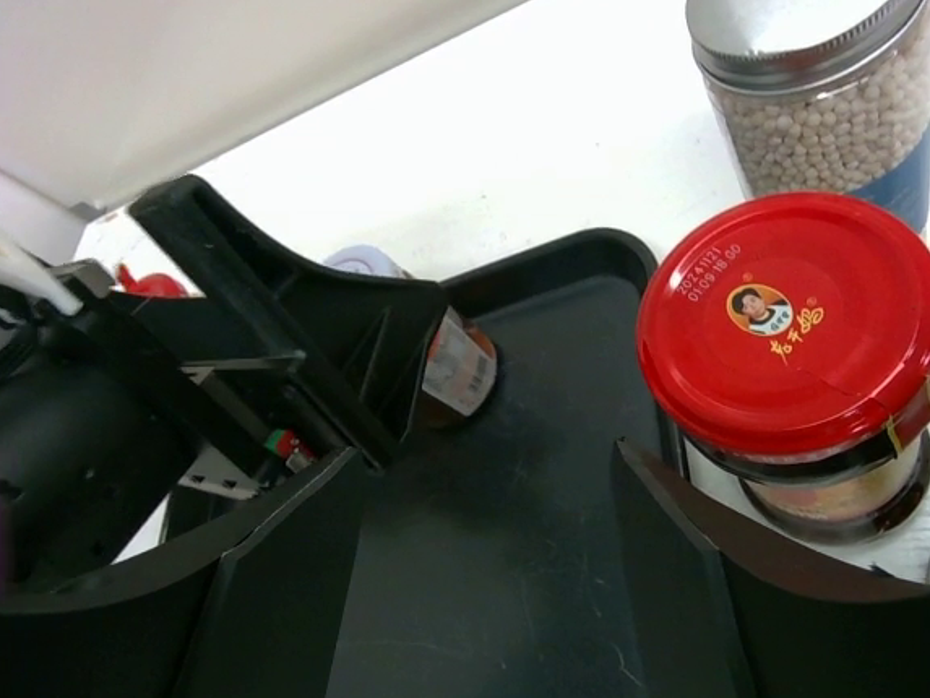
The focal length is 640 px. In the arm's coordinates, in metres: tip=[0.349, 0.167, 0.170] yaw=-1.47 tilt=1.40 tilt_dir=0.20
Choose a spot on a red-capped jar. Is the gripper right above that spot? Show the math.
Red-capped jar: pixel (794, 322)
Where the gripper would land: (685, 572)
Offset right in the picture ≈ 0.071 m
Offset up in the picture ≈ 0.022 m
Picture right, in the arm's axes = (cos(yaw), sin(yaw)) = (cos(-1.47), sin(-1.47)) = (0.101, -0.995)
Picture up, in the arm's axes = (-sin(yaw), cos(yaw)) = (0.995, 0.101)
Move = offset right · picture right + offset up · picture up = 0.071 · (0.101, -0.995) + 0.022 · (0.995, 0.101) = (0.029, -0.068) m
New position = tip + move = (0.349, 0.167) + (0.029, -0.068) = (0.378, 0.099) m
Length of the move = √(0.029² + (-0.068)²) = 0.074 m
Lined up (within 0.02 m)? 0.074 ≥ 0.02, so no
